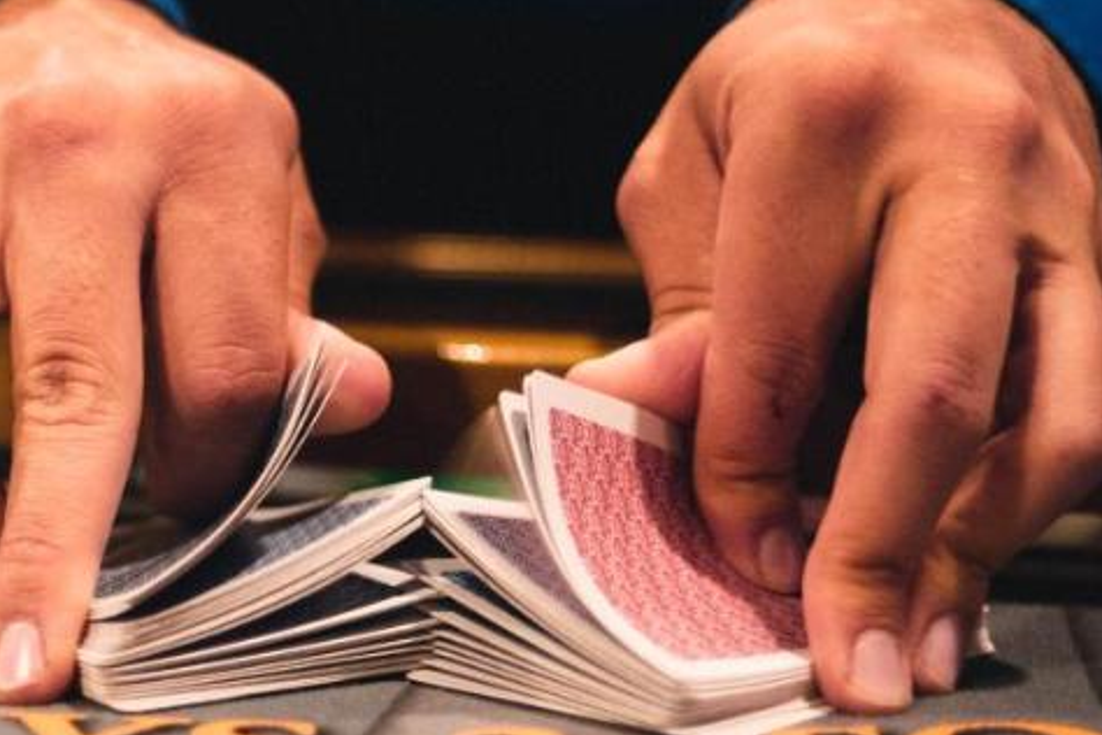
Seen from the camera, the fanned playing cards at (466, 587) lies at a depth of 0.615 m.
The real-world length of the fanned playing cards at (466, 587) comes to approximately 0.130 m.
